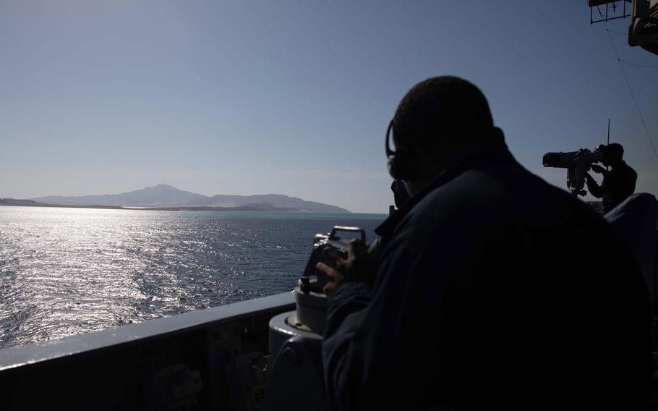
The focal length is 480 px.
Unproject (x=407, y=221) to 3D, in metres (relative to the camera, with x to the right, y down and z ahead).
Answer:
(0.19, 0.04, 1.14)

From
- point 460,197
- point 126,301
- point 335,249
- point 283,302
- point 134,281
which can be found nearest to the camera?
point 460,197

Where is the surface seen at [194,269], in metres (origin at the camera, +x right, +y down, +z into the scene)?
(-12.45, 5.91, 44.12)

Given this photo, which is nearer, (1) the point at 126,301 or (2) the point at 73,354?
(2) the point at 73,354

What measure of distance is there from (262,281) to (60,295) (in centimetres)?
1353

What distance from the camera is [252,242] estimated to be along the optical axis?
240 ft

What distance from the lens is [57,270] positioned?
4391 centimetres

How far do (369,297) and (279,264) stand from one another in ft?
147

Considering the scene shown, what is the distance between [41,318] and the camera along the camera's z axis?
82.3ft

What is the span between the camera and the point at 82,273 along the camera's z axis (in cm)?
4284

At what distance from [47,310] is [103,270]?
62.2ft

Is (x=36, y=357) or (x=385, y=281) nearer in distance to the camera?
(x=385, y=281)

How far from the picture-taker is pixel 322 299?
1831 mm

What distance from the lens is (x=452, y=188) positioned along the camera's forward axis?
44.1 inches

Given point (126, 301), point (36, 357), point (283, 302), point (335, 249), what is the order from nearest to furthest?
1. point (335, 249)
2. point (36, 357)
3. point (283, 302)
4. point (126, 301)

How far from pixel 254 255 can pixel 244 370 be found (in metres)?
52.9

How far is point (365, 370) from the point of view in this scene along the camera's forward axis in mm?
1090

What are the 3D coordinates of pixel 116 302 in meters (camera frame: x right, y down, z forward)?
(-13.30, 6.03, 29.84)

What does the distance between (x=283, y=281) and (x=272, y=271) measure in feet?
20.3

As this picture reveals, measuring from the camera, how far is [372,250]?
1556mm

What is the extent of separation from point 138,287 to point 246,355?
115 ft

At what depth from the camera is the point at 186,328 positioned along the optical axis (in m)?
2.97

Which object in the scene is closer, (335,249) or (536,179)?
(536,179)
